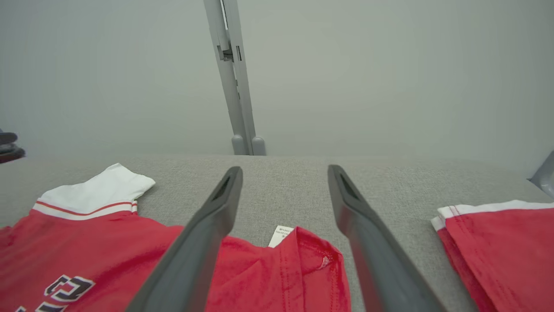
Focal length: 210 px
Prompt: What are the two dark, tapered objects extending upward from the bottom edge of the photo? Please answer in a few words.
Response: The gripper's two fingers.

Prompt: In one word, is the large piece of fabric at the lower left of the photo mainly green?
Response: Red.

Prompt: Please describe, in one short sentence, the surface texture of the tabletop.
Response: The tabletop has a fine, speckled grey texture.

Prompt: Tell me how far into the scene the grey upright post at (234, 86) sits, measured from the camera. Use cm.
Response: 61.5

